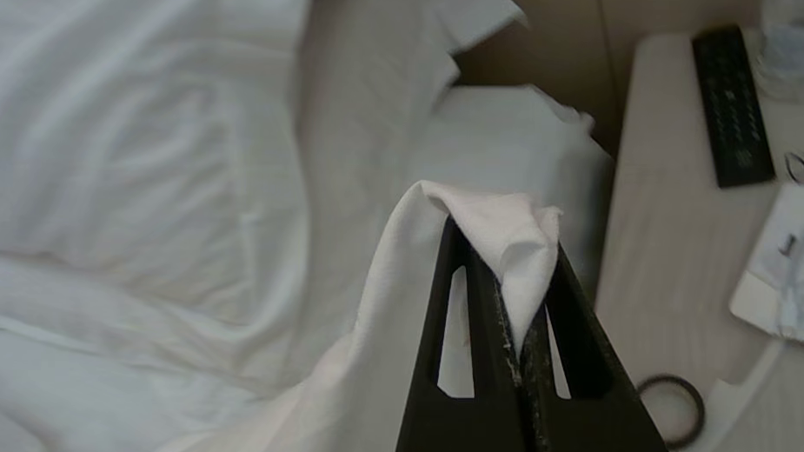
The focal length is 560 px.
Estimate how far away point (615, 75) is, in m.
0.685
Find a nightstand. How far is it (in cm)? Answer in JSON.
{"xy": [683, 284], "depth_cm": 49.0}
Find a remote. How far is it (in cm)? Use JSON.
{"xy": [732, 105], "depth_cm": 54.1}
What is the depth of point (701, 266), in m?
0.492
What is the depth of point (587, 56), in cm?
66.7
